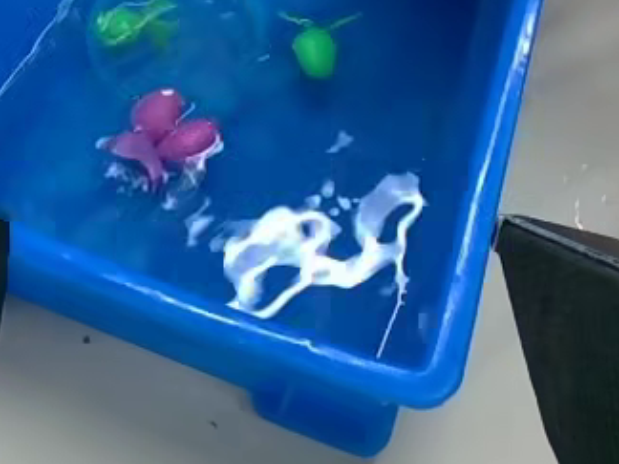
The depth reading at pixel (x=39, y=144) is 259 millimeters.
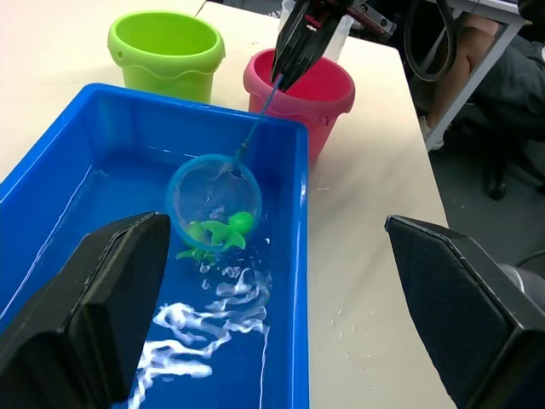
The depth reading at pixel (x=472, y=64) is 1063 millimeters.
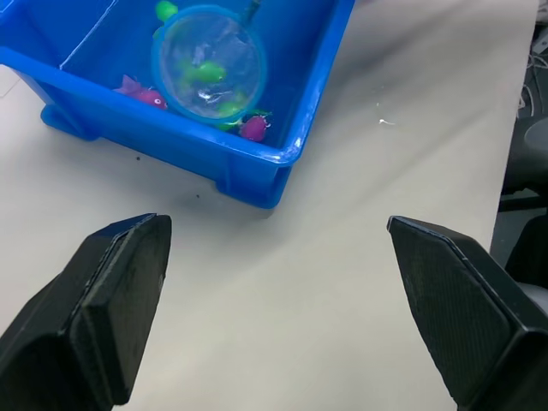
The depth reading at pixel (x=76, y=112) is 200 millimeters.
